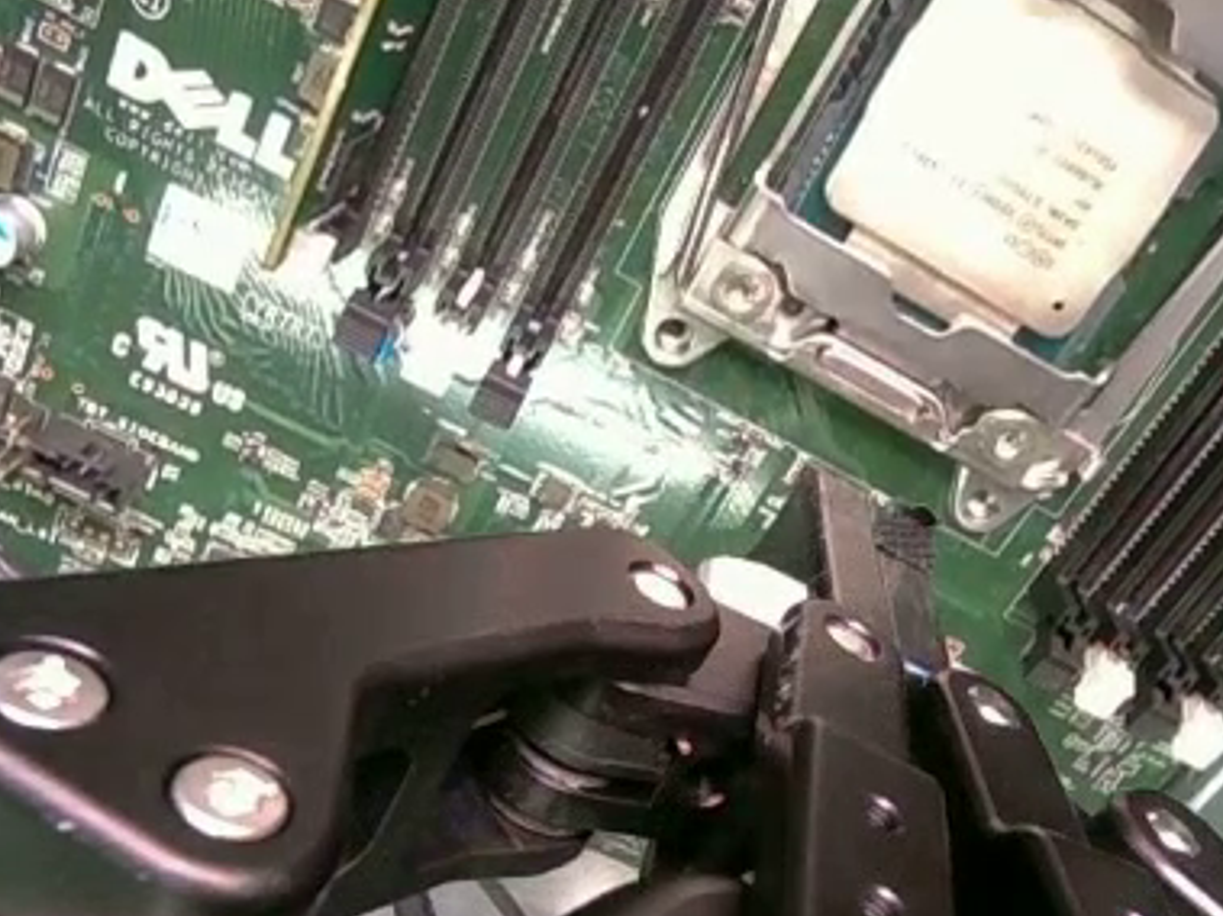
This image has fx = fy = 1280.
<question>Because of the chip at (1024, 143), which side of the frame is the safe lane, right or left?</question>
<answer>Left</answer>
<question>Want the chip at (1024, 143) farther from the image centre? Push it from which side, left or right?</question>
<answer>Left</answer>
